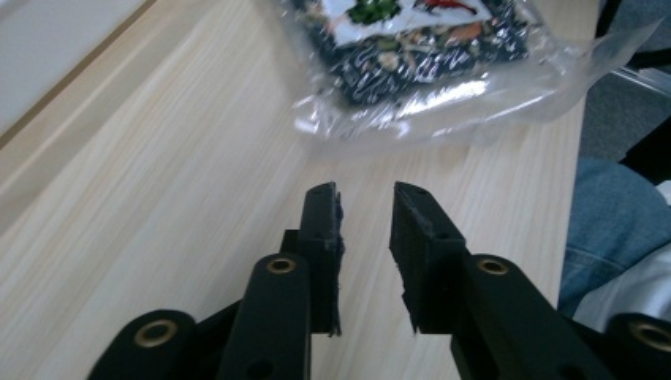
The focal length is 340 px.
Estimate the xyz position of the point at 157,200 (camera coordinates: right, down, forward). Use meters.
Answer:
(-0.082, 0.005, 0.157)

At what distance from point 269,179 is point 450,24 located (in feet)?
0.454

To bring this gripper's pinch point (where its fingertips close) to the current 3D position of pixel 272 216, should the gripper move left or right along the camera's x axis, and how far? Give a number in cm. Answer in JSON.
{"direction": "left", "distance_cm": 3.9}

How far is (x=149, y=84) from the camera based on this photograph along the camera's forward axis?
179 mm

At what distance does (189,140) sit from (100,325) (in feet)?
0.290

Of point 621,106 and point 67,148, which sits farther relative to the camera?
point 621,106

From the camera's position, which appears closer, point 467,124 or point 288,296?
point 288,296

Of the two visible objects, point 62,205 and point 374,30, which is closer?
point 62,205

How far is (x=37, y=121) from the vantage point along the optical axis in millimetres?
165

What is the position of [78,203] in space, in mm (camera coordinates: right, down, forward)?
(-115, 6, 152)

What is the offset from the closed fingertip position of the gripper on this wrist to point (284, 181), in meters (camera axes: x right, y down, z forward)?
(-0.035, -0.012, 0.054)

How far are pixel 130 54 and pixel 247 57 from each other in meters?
0.062

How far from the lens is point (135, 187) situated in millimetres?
158

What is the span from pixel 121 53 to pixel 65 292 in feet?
0.409

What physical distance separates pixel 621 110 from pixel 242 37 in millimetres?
1394

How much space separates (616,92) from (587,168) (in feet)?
3.891

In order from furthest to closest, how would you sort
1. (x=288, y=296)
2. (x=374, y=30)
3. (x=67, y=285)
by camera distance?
(x=374, y=30)
(x=67, y=285)
(x=288, y=296)

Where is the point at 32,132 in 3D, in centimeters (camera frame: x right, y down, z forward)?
(-14.4, -2.8, 16.2)

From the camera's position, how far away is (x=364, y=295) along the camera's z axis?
0.498 ft

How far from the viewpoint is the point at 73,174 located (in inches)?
6.17

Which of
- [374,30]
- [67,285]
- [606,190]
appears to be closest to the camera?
[67,285]

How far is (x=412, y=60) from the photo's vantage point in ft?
0.613

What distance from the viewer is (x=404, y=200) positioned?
0.094m

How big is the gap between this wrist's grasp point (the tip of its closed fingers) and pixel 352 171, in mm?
62

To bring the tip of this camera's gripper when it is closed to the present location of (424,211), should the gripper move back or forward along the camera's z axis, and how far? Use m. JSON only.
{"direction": "back", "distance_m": 0.026}

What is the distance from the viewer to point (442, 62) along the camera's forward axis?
0.191 meters

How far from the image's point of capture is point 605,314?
0.241 m
